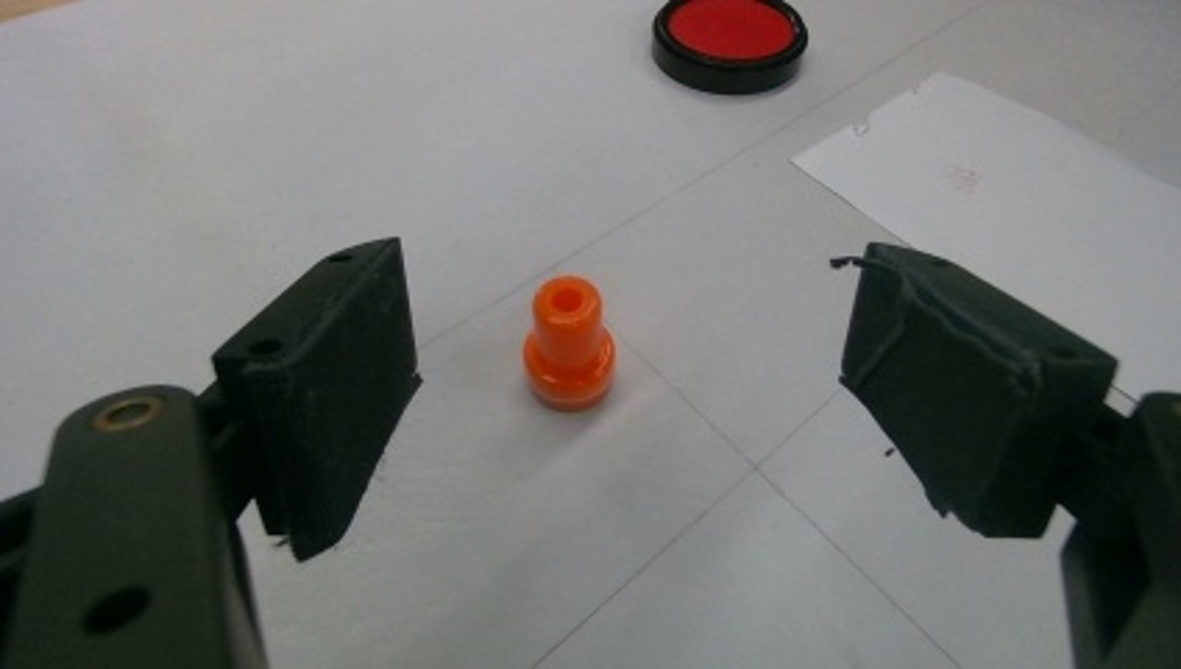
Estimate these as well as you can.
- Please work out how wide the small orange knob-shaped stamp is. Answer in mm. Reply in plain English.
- To grasp the small orange knob-shaped stamp, the gripper must open about 25 mm.
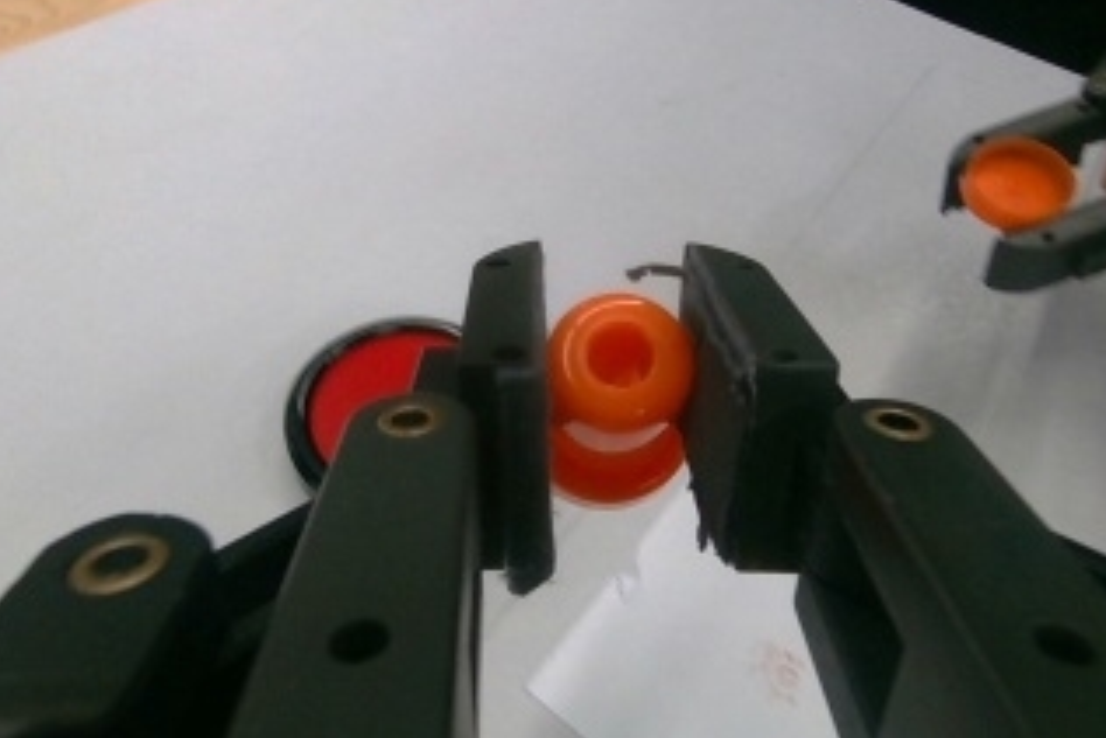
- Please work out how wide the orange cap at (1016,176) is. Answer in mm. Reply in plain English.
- To grasp the orange cap at (1016,176), the gripper must open about 25 mm.
